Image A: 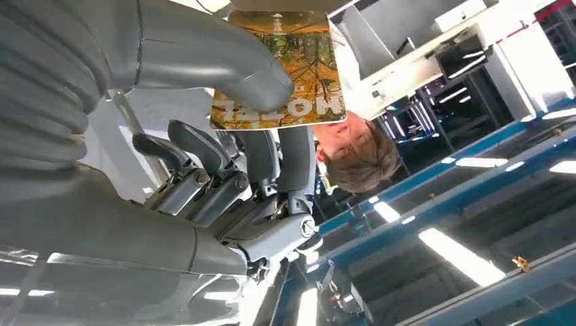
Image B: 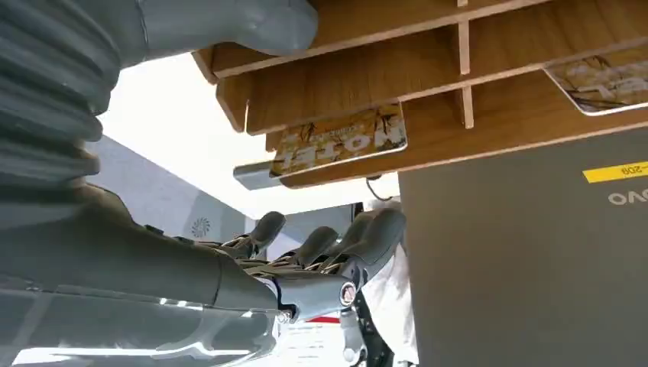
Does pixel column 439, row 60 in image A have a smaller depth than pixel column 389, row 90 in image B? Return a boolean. False
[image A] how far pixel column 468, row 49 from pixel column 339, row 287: 2.33 m.
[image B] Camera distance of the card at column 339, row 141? 0.13 m.
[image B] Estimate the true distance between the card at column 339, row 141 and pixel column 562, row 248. 0.20 m.
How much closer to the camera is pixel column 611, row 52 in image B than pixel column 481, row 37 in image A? 2.33 m.
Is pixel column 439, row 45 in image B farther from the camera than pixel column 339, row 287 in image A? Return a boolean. False
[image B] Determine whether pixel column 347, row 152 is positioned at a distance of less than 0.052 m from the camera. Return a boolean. False
